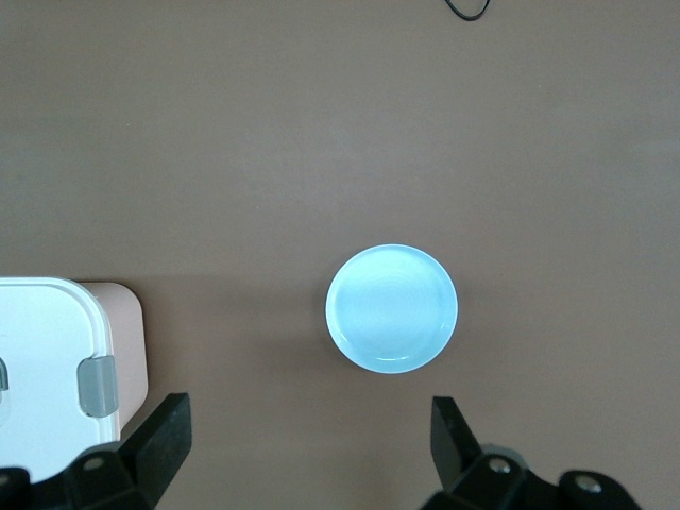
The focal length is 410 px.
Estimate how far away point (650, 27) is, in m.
0.562
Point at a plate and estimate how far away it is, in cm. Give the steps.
Location: (393, 300)
Opposite edges: (326, 309), (457, 309)
Size in pixels = 457 - 326 = 131 px
True size: about 18.5 cm
Depth = focal length * true size / size in pixels = 410 * 18.5 / 131 = 57.9 cm
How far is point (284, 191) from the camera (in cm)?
58.0
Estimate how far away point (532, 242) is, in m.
0.589
